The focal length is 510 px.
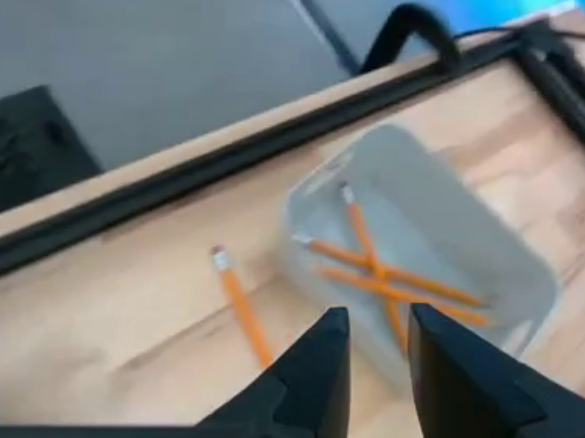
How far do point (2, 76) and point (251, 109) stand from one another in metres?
0.65

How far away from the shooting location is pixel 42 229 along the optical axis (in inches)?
14.41

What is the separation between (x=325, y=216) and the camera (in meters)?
0.43

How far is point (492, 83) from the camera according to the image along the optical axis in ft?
1.86

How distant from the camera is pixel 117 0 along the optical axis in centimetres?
157.9

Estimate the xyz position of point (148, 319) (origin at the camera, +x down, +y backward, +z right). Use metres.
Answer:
(0.073, -0.369, -0.103)

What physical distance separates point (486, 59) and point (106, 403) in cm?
50.9

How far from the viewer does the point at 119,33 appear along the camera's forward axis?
152.9cm

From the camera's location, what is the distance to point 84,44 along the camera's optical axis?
1.49 m

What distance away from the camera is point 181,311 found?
37.7cm

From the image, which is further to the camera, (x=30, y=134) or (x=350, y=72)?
(x=350, y=72)

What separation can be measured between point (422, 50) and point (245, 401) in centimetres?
57.8

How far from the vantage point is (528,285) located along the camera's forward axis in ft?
1.27

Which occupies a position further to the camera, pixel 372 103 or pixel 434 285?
pixel 372 103

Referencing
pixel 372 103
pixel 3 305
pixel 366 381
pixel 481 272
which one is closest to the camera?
pixel 3 305

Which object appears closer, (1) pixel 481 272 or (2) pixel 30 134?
(1) pixel 481 272

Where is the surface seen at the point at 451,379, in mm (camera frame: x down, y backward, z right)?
(24, -74, 24)

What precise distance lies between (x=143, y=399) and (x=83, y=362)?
0.157 ft

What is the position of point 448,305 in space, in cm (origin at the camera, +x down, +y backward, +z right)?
(7.5, -42.4, 13.5)

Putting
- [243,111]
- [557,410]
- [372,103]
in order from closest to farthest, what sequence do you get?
[557,410] → [372,103] → [243,111]

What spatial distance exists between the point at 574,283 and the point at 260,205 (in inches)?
12.37

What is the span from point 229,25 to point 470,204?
4.664ft

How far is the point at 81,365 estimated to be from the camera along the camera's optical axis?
345 millimetres
